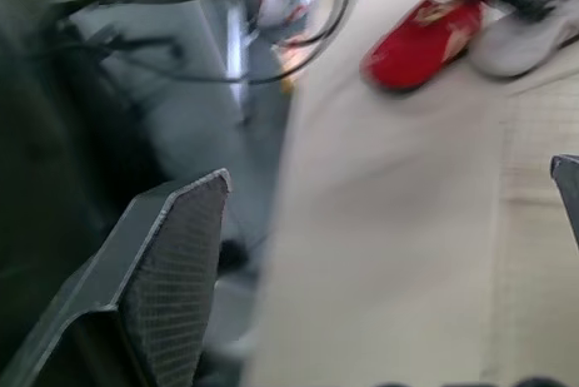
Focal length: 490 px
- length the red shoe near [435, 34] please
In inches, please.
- 5.3 inches
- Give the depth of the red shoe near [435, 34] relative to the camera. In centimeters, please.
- 50.9 centimeters
